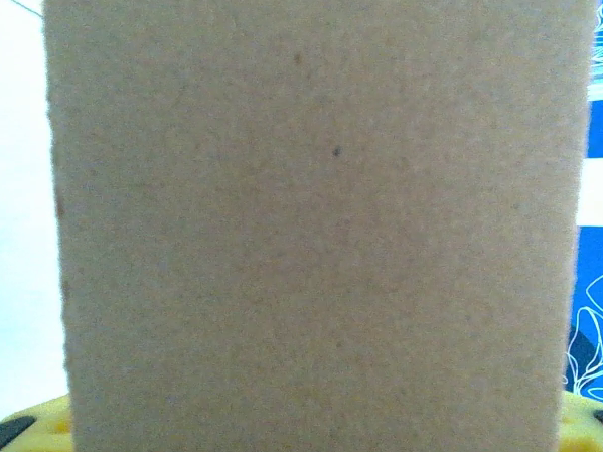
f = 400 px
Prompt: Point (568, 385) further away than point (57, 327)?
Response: yes

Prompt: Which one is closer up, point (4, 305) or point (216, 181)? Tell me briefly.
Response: Point (216, 181), it seems.

